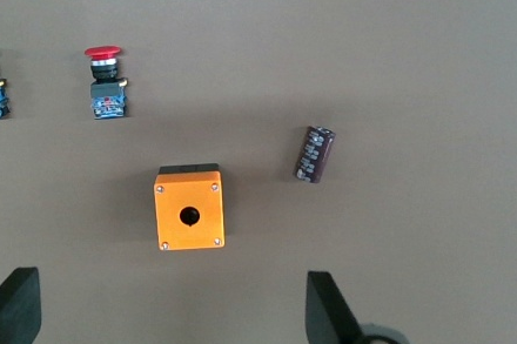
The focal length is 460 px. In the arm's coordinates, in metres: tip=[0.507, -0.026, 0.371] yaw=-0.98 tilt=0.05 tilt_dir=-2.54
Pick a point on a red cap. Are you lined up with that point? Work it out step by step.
Red cap: at (101, 53)
Spot straight below the gripper: (194, 115)
Offset right in the picture ≈ -0.099 m
Offset up in the picture ≈ 0.073 m
Picture right, in the arm's axes = (cos(yaw), sin(yaw)) = (cos(-0.98), sin(-0.98)) = (0.557, -0.830)
Picture up, in the arm's axes = (-sin(yaw), cos(yaw)) = (0.830, 0.557)
Move = offset right × picture right + offset up × picture up = -0.099 × (0.557, -0.830) + 0.073 × (0.830, 0.557) = (0.005, 0.123) m
Goal = tip + move = (0.507, -0.026) + (0.005, 0.123) = (0.512, 0.097) m
Length of the move = √(0.005² + 0.123²) = 0.123 m
Lined up (within 0.02 m)? 0.123 ≥ 0.02, so no
